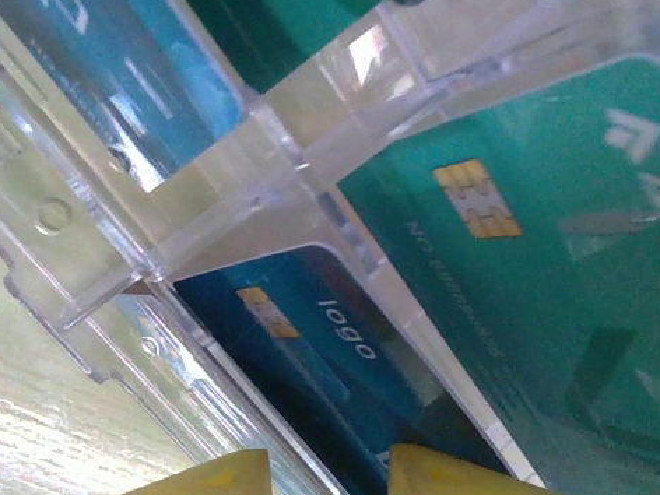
Operator: In this image, should the gripper shift left or right to narrow the gap between itself and the teal credit card at (568, 245)? Format: JSON
Robot: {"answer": "right"}
Operator: In the wrist camera image, does the dark blue credit card at (302, 322) need to be moved right or left to be at the teal credit card at (568, 245)? Format: JSON
Robot: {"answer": "right"}
Operator: To get the dark blue credit card at (302, 322) onto the teal credit card at (568, 245), is the required image direction down or up? Format: JSON
Robot: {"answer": "up"}
